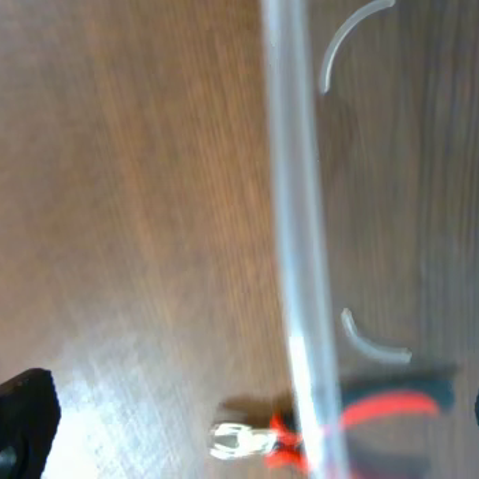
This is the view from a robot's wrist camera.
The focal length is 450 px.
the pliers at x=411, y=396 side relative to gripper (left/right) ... Right.
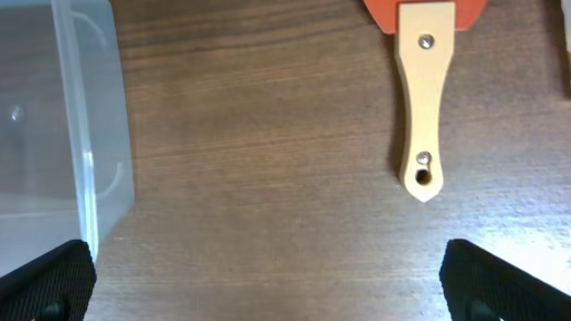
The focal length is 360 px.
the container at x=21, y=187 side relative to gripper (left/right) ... Left.
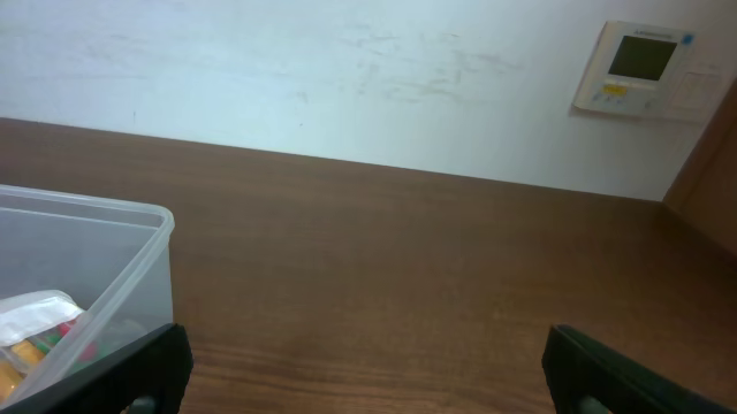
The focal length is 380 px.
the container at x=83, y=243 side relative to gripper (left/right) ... Left.
